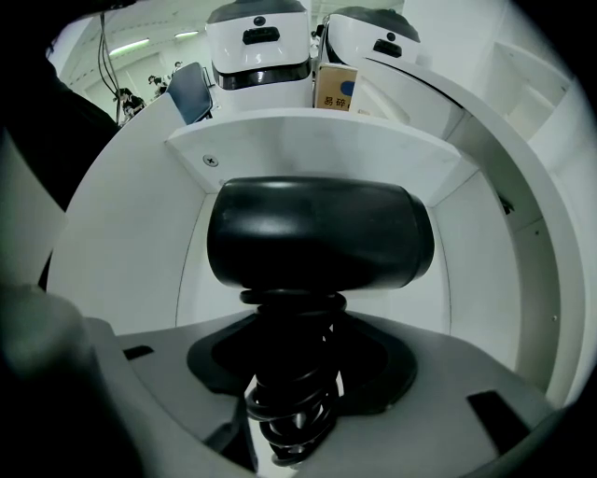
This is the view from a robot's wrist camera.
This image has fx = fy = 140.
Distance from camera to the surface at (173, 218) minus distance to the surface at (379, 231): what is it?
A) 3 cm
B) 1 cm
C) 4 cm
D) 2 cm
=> C
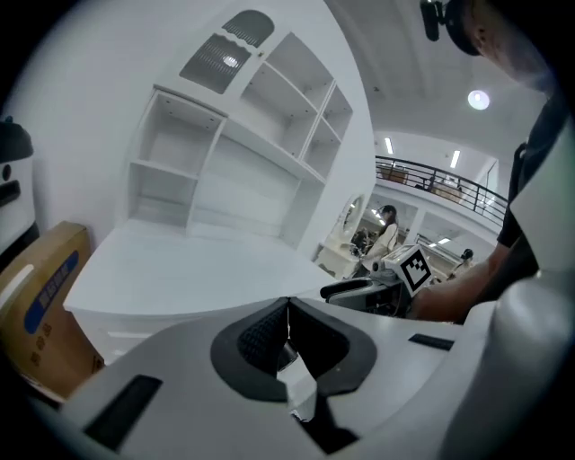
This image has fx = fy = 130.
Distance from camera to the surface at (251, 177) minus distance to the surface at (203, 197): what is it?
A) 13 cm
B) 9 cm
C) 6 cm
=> A
